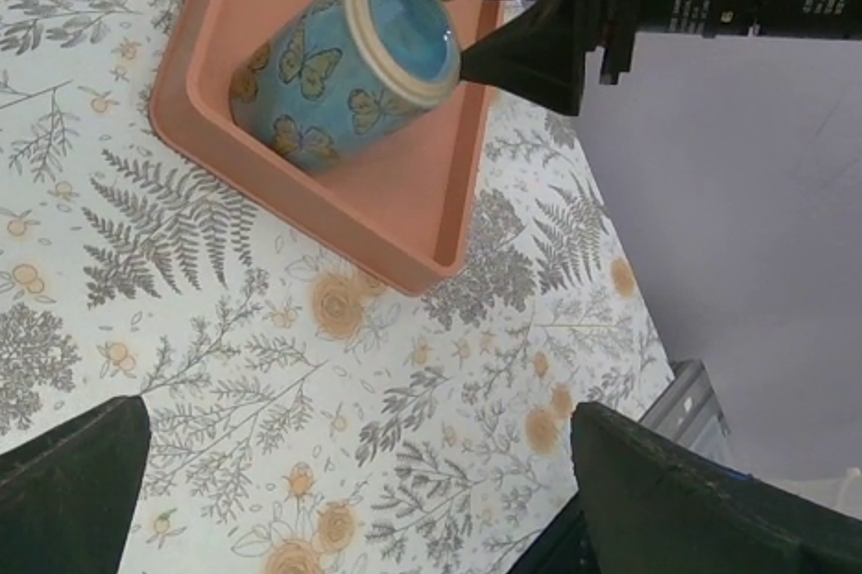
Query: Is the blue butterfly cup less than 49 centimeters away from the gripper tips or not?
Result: yes
